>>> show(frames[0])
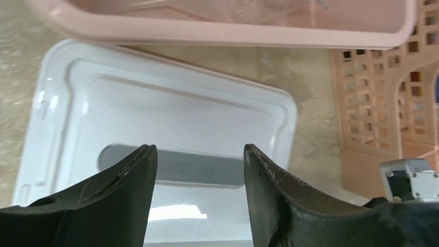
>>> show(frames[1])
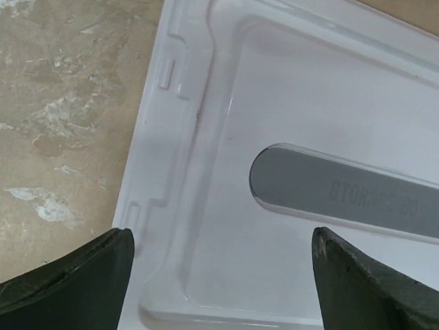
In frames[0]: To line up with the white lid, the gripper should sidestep left.
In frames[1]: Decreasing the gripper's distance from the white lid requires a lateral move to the right.
